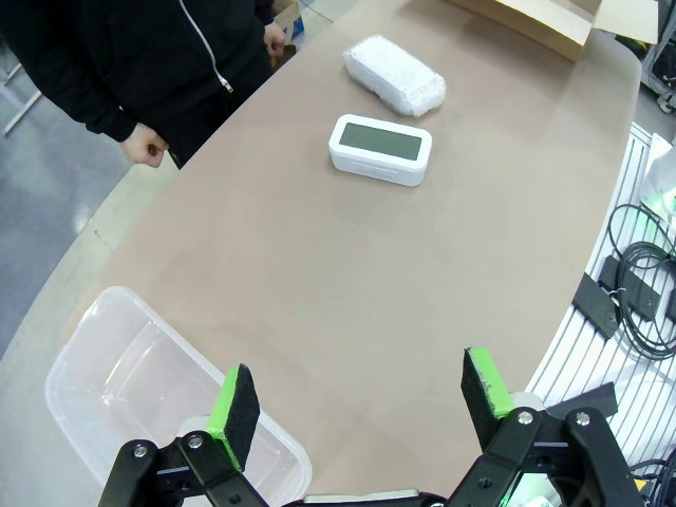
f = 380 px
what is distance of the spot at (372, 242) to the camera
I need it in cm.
Roughly 50.5 cm

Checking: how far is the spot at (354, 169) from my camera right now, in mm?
Roughly 526 mm

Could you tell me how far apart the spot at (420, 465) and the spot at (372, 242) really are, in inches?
Roughly 11.6 in

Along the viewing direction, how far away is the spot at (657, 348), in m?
Roughly 0.537 m

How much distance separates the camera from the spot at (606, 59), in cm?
Roughly 58.4 cm

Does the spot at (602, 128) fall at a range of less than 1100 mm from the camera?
Yes

